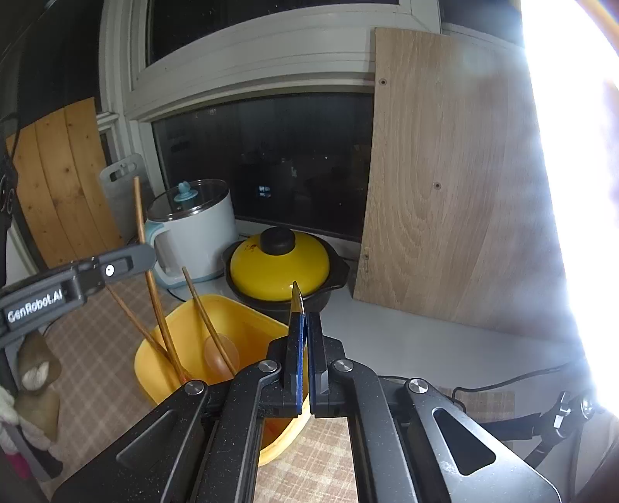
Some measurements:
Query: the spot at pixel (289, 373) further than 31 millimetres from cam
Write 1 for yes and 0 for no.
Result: 1
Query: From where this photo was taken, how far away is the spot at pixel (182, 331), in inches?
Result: About 7.4 inches
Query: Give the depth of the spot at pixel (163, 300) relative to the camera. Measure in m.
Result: About 0.381 metres
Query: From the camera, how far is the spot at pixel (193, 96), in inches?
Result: About 13.8 inches
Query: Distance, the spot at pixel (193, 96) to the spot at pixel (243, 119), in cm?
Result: About 11.8 centimetres
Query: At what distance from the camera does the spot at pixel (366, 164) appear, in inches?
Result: About 14.8 inches
